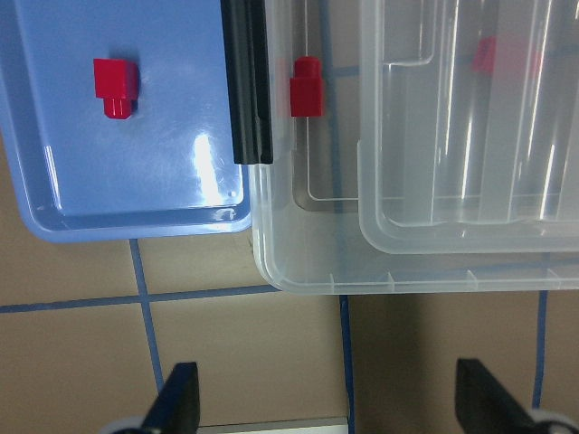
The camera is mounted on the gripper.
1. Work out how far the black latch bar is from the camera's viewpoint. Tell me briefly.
The camera sees the black latch bar at a depth of 264 mm.
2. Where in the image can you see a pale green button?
This image doesn't seem to have a pale green button in it.
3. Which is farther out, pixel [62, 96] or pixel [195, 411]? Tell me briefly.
In this photo, of pixel [62, 96] and pixel [195, 411], the more distant one is pixel [62, 96].
